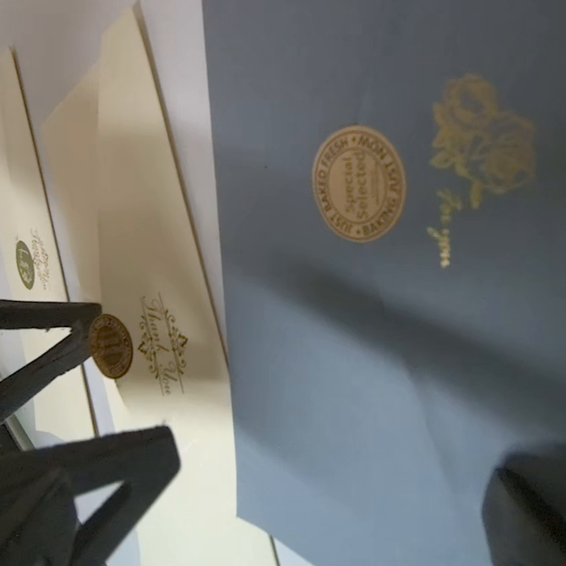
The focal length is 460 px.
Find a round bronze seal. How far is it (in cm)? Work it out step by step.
Position in the image: (107, 337)
Edge pixels: (96, 318), (125, 372)
Apparent size = √((125 − 96)² + (372 − 318)²) = 61 px
Physical size ≈ 2.9 cm
Distance = focal length × physical size ÷ apparent size = 460 × 2.9 ÷ 61 = 21.9 cm
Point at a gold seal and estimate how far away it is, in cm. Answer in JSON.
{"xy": [357, 160], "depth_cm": 10.8}
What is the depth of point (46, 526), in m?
0.09
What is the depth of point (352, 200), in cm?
11.1
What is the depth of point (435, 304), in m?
0.10
